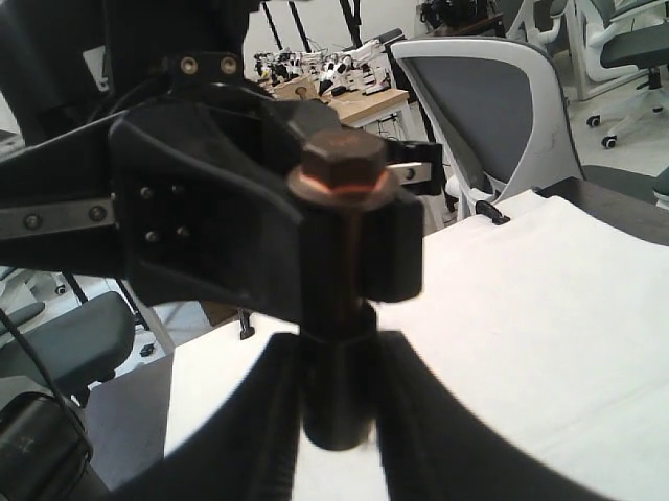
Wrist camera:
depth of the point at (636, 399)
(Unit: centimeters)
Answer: Around 41.8 cm
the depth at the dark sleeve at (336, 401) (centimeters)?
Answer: Around 10.8 cm
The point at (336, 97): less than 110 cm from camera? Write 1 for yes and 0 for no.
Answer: 0
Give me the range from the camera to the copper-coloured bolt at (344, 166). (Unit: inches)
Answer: Around 3.4 in
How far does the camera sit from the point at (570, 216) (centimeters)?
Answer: Around 69.8 cm
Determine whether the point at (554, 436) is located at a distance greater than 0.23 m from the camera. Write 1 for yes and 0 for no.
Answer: 1
